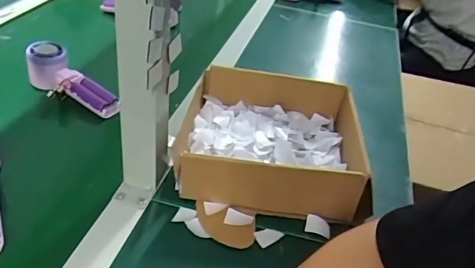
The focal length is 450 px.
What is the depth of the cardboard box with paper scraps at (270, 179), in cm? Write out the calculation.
Endpoints: (172, 146), (364, 145)
True span ≈ 24.6 cm
Span in pixels = √((364 − 172)² + (146 − 145)²) = 192 px
Distance from the camera = focal length × true span ÷ span in pixels = 450 × 24.6 ÷ 192 = 57.7 cm
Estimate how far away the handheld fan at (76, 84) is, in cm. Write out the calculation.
Endpoints: (28, 44), (108, 118)
True span ≈ 15.9 cm
Span in pixels = √((108 − 28)² + (118 − 44)²) = 109 px
Distance from the camera = focal length × true span ÷ span in pixels = 450 × 15.9 ÷ 109 = 65.6 cm
